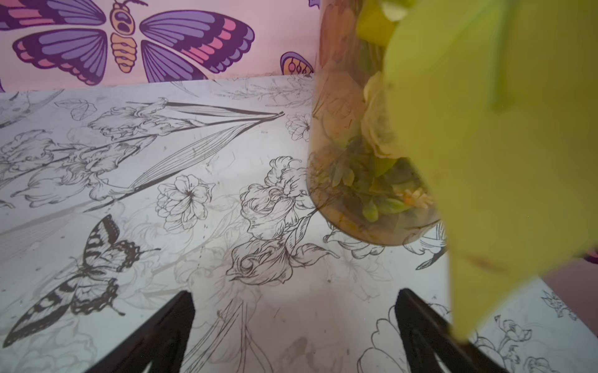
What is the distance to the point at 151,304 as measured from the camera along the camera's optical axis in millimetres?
151

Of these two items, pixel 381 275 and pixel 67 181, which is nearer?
pixel 381 275

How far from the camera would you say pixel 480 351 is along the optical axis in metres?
0.06

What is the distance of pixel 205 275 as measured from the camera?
16.6 centimetres

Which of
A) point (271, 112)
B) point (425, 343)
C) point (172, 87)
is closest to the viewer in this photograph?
point (425, 343)

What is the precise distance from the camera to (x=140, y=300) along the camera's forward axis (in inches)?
5.99

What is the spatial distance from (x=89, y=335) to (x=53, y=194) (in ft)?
0.47

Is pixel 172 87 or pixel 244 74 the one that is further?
pixel 244 74

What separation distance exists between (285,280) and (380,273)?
0.08 m

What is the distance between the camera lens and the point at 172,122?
285mm

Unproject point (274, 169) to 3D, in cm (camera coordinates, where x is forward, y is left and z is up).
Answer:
(24.4, 2.3, 1.4)

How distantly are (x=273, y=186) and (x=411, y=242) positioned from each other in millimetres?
144

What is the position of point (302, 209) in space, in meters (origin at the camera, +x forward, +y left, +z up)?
(0.213, -0.009, -0.025)

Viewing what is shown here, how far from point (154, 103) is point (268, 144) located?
0.19 meters

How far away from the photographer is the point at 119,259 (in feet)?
0.56

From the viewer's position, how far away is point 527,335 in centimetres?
15.6

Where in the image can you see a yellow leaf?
(501, 161)

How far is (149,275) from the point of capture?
16.3 cm
